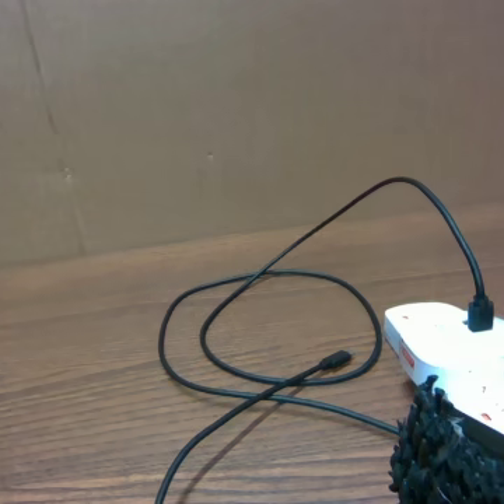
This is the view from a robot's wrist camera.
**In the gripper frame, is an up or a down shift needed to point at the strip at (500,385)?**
down

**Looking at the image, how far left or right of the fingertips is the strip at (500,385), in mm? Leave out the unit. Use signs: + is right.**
+197

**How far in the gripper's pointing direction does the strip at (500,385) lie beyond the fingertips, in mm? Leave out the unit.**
152

